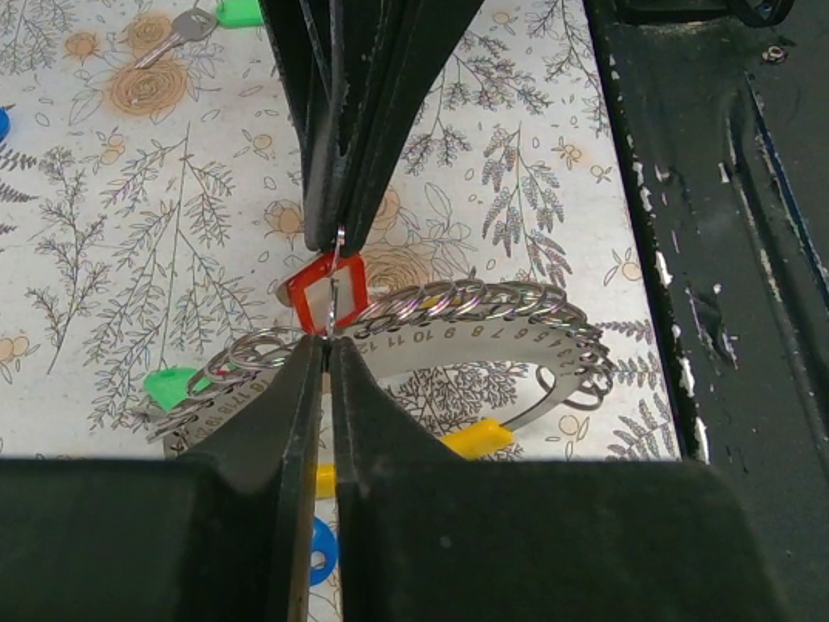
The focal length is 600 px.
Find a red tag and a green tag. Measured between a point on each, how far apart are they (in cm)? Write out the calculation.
Red tag: pixel (309, 290), depth: about 14.9 cm
Green tag: pixel (236, 10), depth: about 33.4 cm
Offset across the image: about 15.9 cm
Depth offset = 33.4 - 14.9 = 18.5 cm
Straight-line distance = sqrt(offset across the image^2 + depth offset^2) = sqrt(15.9^2 + 18.5^2) = 24.4 cm
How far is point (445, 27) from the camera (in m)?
0.117
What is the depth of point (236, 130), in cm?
29.8
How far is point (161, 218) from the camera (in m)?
0.277
